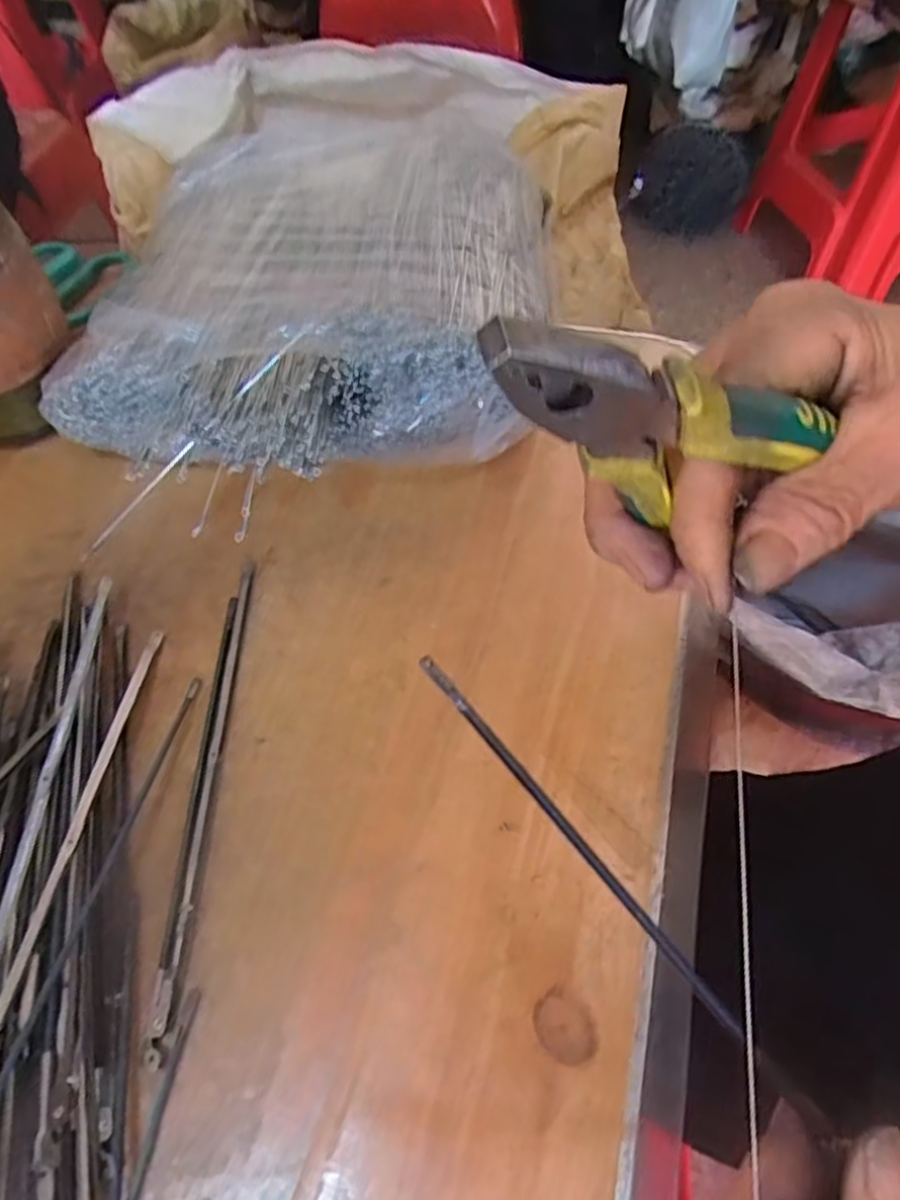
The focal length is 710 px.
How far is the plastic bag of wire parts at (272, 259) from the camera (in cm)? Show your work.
Opposite edges: (90, 315), (548, 315)
Physical span ≈ 26.0 cm
Span in pixels = 548 − 90 = 458 px
Depth = focal length × physical span / span in pixels = 710 × 26.0 / 458 = 40.3 cm
